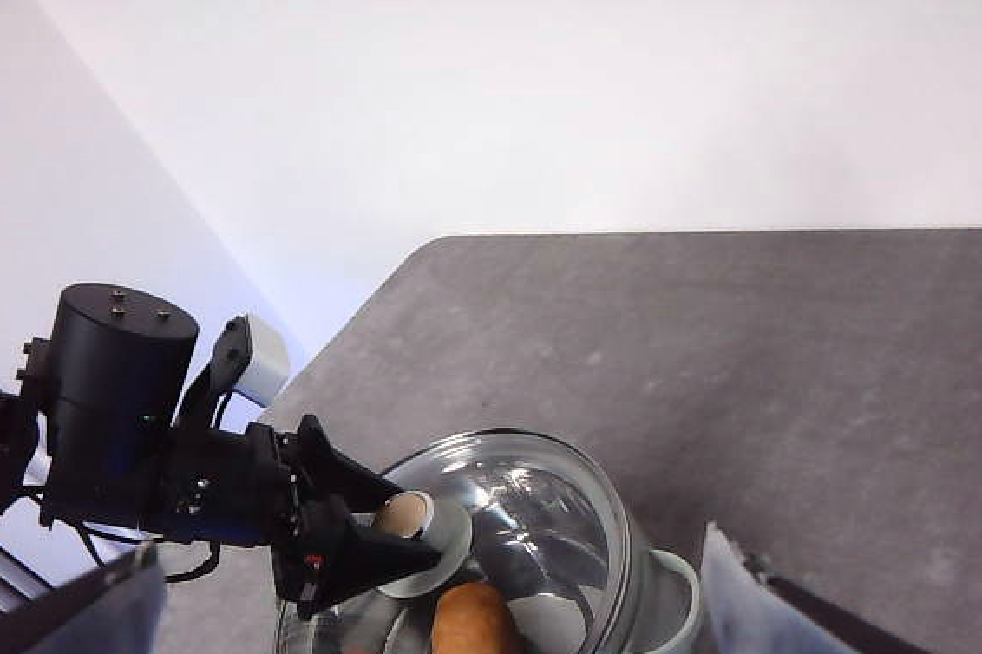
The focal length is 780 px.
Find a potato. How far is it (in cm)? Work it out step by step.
Position in the image: (474, 637)
Endpoints: (432, 652), (521, 652)
Size in the image = 521 − 432 = 89 px
True size ≈ 5.5 cm
Depth = focal length × true size ÷ size in the image = 780 × 5.5 ÷ 89 = 48.2 cm
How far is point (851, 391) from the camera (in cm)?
61.0
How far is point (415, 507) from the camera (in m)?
0.459
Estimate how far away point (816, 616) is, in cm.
10.4
